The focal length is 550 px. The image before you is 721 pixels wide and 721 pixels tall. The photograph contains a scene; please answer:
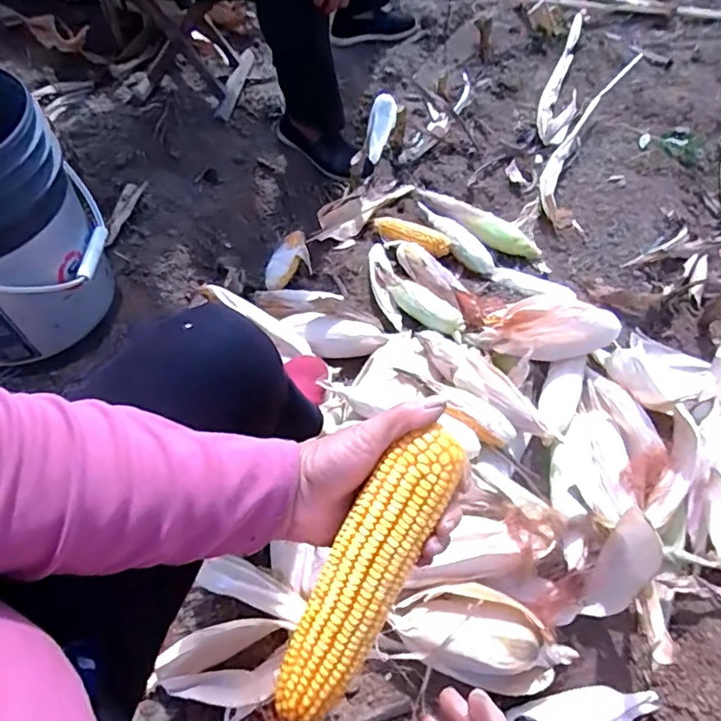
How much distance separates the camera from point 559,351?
0.90m

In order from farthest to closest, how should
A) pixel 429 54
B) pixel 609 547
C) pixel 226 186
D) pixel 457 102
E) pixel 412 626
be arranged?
pixel 429 54
pixel 457 102
pixel 226 186
pixel 609 547
pixel 412 626

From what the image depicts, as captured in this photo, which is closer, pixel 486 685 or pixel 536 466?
pixel 486 685

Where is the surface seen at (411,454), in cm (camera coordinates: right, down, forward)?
(3.1, 5.9, 34.4)

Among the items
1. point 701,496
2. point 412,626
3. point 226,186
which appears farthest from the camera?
point 226,186

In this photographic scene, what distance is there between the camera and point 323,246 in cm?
117.1

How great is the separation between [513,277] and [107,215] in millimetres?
866

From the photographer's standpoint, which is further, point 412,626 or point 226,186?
point 226,186

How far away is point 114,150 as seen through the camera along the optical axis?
1.23m

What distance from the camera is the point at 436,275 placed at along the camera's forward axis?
100.0 cm

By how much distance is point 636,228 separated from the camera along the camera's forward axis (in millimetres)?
1151

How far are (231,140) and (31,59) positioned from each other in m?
0.59

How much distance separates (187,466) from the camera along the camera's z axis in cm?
33.1

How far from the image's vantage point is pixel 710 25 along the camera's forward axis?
167.8 cm

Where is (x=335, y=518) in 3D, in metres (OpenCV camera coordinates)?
(-0.016, 0.102, 0.358)

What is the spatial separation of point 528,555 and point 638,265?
680mm

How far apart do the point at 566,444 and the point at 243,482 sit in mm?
629

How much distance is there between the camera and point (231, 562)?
0.69 meters

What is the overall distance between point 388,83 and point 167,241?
0.80 meters

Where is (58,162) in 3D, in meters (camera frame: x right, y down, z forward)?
(-0.424, -0.279, 0.777)

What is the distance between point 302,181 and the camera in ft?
4.16

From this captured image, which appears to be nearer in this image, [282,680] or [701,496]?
[282,680]

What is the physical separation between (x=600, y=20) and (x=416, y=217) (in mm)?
1051
